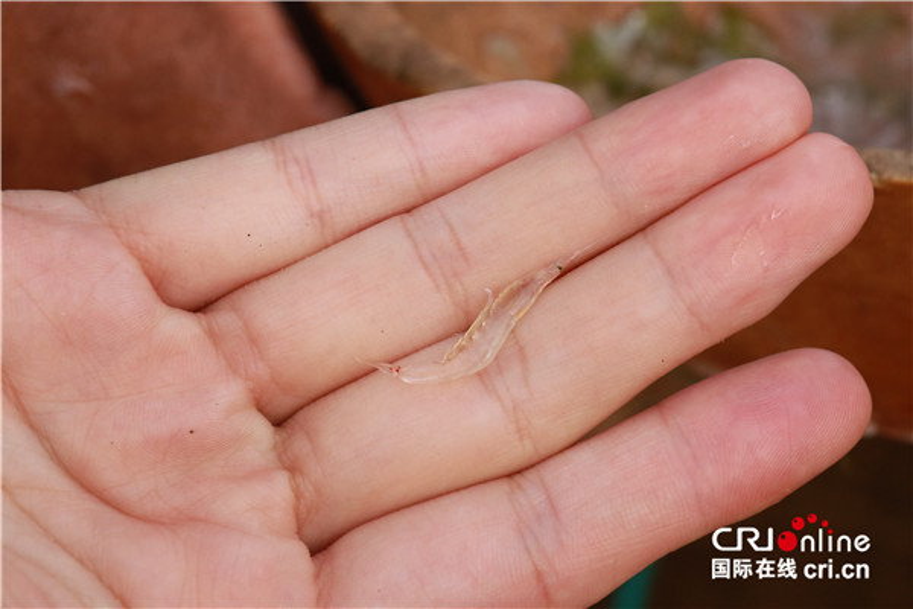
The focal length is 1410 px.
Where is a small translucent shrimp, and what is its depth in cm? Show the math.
Position in the image: (481, 332)
Edge pixels: (413, 384), (578, 253)
Size in the image = √((578 - 413)² + (384 - 253)²) = 211 px
Actual size ≈ 2.4 cm
Distance = focal length × actual size / size in the image = 1410 × 2.4 / 211 = 16.0 cm
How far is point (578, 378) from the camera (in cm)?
15.7
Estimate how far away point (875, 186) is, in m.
0.154
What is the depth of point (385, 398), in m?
0.160
